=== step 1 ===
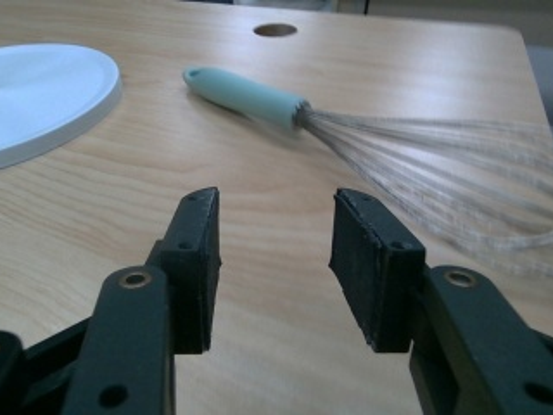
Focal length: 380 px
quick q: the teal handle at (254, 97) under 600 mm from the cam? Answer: Yes.
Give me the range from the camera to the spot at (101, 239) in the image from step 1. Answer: 183 mm.
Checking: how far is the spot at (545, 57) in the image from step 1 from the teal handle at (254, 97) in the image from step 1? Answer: 2004 mm.
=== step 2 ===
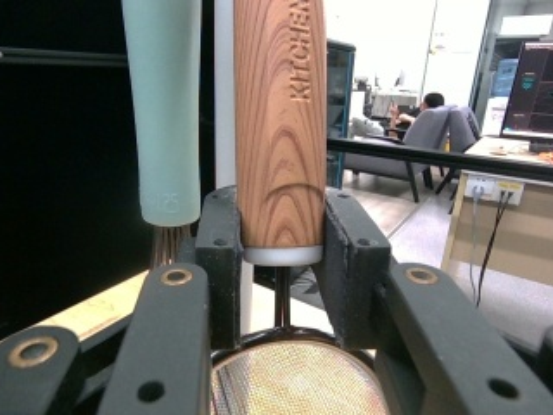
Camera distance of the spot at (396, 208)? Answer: 2926 mm.
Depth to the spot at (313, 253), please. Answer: 95 mm.
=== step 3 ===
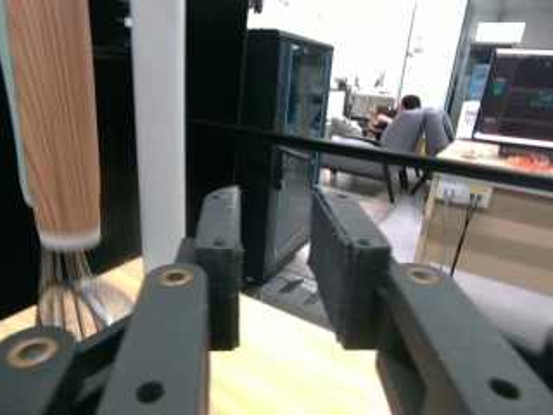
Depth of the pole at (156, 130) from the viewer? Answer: 143 mm.
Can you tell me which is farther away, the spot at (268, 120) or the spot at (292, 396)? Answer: The spot at (268, 120).
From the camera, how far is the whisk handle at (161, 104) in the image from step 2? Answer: 114 mm.
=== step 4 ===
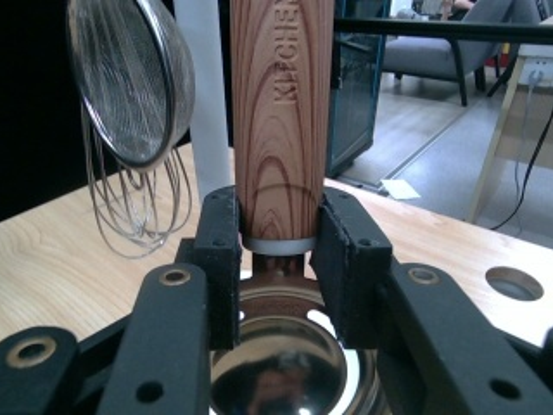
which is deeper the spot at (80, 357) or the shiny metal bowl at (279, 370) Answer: The shiny metal bowl at (279, 370).
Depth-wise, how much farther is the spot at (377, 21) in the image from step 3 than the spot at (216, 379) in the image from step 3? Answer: 3808 mm.
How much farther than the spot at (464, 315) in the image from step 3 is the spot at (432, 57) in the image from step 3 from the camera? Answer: 4065 mm.
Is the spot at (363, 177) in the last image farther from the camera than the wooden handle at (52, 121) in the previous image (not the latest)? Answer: Yes.
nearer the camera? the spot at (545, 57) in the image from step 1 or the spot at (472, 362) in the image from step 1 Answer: The spot at (472, 362) in the image from step 1.
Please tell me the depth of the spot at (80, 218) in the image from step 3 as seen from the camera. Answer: 110 mm.
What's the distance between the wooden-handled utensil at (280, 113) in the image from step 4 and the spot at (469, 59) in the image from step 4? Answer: 3079 mm.
